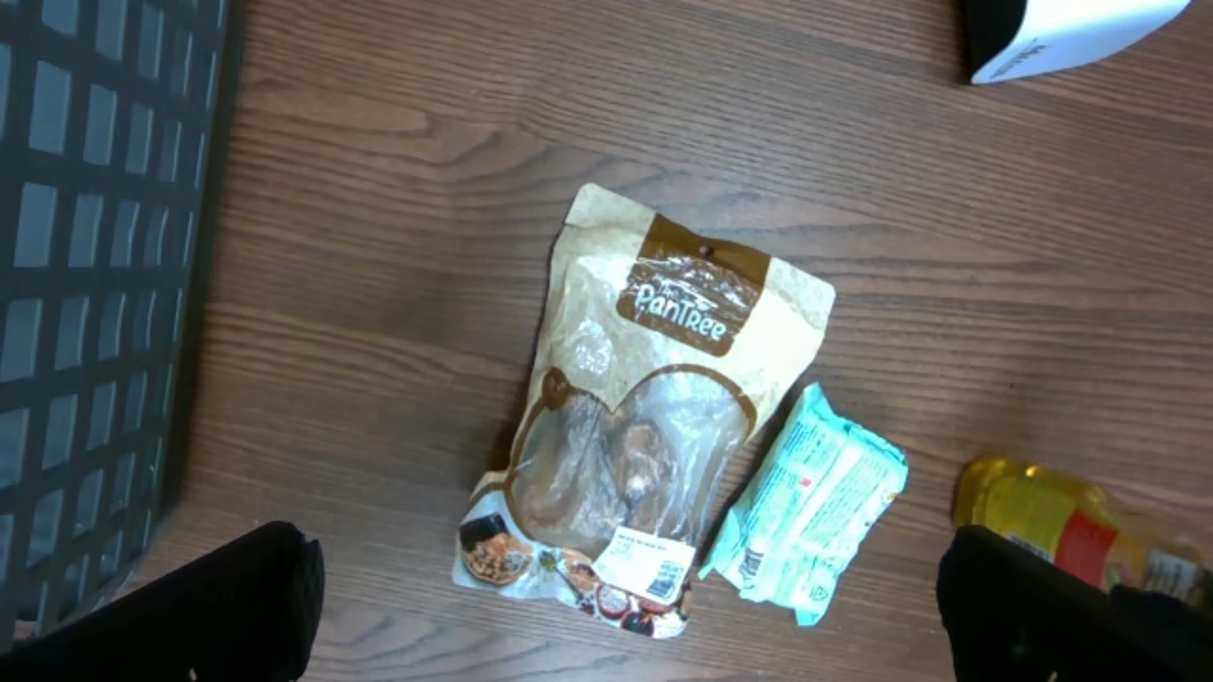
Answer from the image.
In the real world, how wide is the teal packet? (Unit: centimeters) 7.0
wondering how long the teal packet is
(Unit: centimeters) 11.6
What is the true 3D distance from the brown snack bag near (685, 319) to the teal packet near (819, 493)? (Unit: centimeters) 12.2
